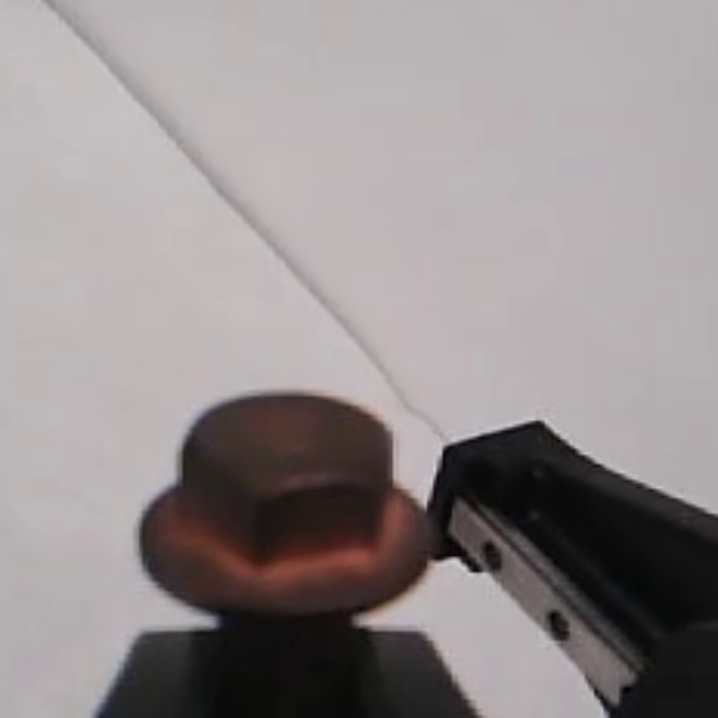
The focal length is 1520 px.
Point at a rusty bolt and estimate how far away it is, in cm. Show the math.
Position in the image: (304, 478)
Opposite edges: (286, 394), (286, 614)
Size in the image = 614 - 394 = 220 px
Actual size ≈ 1.5 cm
Distance = focal length × actual size / size in the image = 1520 × 1.5 / 220 = 10.4 cm
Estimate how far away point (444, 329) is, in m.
0.812
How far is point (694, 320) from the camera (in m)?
0.742
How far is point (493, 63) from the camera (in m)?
0.750
